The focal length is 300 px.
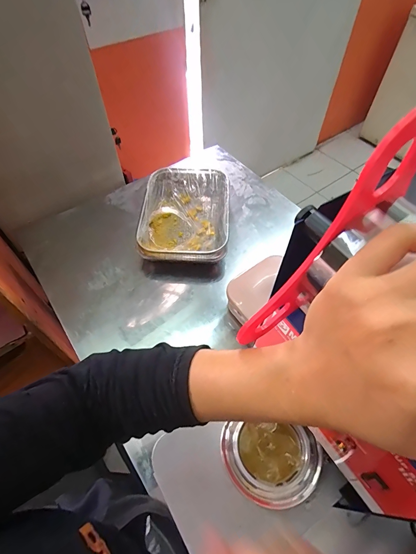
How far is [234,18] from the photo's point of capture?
1279 mm

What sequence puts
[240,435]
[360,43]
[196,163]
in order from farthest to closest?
[360,43], [196,163], [240,435]

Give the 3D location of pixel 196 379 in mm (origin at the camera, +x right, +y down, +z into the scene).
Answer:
(-8, 71, 208)

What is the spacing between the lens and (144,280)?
2.312ft

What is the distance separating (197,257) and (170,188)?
22.9cm

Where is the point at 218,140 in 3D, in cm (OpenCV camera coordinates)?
(5.8, -78.5, 173.3)

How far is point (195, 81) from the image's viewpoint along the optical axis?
139.1 centimetres

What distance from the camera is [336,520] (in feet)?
1.810

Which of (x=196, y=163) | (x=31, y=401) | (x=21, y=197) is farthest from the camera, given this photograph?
(x=21, y=197)

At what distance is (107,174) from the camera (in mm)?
1044

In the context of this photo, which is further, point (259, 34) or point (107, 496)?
point (259, 34)

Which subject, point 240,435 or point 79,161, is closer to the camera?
point 240,435

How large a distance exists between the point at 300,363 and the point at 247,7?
1.659 m

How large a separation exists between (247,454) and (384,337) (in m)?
0.333

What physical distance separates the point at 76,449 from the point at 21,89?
0.706 m

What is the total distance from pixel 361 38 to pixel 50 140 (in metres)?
1.931

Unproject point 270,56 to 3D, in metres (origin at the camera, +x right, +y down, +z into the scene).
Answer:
(0.329, -1.154, 1.578)

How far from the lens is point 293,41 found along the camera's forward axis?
1594 mm

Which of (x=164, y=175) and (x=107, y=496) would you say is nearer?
(x=107, y=496)

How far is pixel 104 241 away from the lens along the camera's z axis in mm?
766

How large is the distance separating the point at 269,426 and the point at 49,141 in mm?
956

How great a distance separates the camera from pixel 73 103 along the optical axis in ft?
2.488

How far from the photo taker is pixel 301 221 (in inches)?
8.06
